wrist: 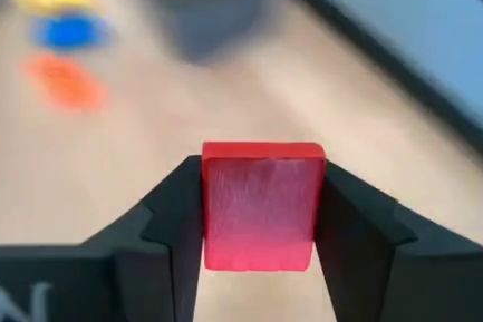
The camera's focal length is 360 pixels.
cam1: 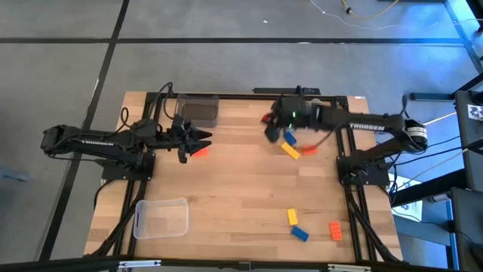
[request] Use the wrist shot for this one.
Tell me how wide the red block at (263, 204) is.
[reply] About 3cm, judging by the image.
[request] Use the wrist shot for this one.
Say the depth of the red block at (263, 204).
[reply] I'd estimate 9cm.
